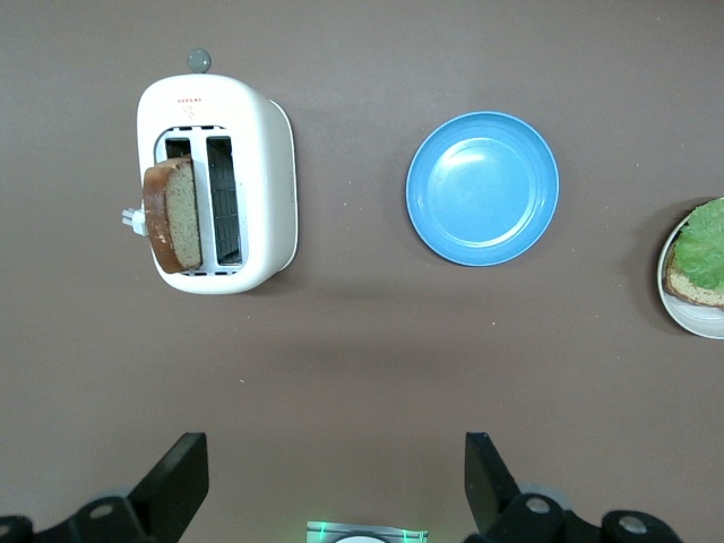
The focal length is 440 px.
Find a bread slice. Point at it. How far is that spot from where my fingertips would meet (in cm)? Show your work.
Where the fingertips would meet: pixel (338, 442), depth: about 16.4 cm
Bread slice: pixel (170, 187), depth: about 38.5 cm
Forward = object depth - fingertip depth = 38.5 - 16.4 = 22.1 cm
Right of the fingertips: about -16.2 cm
Down from the fingertips: about -14.1 cm
Total distance = sqrt(forward^2 + right^2 + down^2) = sqrt(22.1^2 + (-16.2)^2 + (-14.1)^2) = 30.8 cm
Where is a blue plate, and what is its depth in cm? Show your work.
Pixel: (483, 172)
Edge pixels: (482, 112), (482, 265)
Size in pixels = 265 - 112 = 153 px
True size: about 19.7 cm
Depth = focal length * true size / size in pixels = 440 * 19.7 / 153 = 56.7 cm
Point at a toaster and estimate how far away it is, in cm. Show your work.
Pixel: (209, 118)
Edge pixels: (209, 75), (228, 294)
Size in pixels = sqrt((228 - 209)^2 + (294 - 75)^2) = 220 px
True size: about 21.6 cm
Depth = focal length * true size / size in pixels = 440 * 21.6 / 220 = 43.2 cm
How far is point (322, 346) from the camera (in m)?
0.641
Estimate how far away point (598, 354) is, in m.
0.634
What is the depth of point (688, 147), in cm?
57.5
